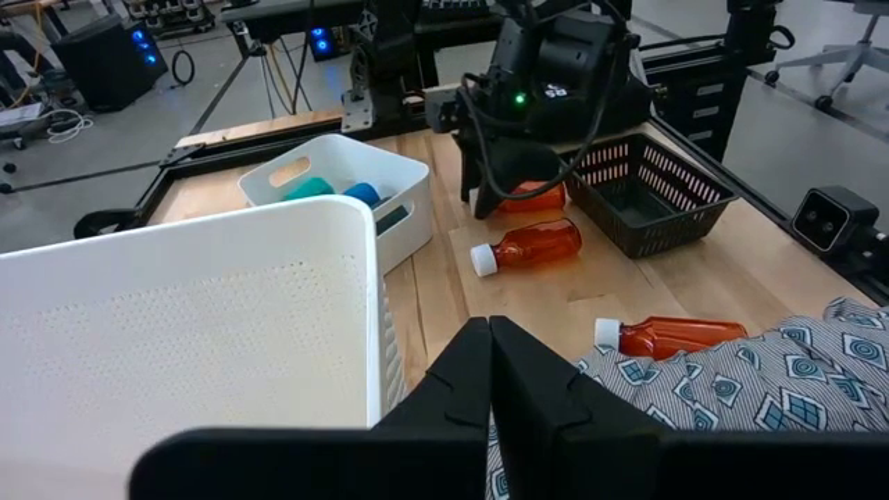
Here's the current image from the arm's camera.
(1) Along the approach axis only, how far from the fingertips to the white cap seen at (482, 252)?
Solution: Looking down the gripper's axis, the fingertips are behind the white cap seen at (482, 252) by 12.3 in.
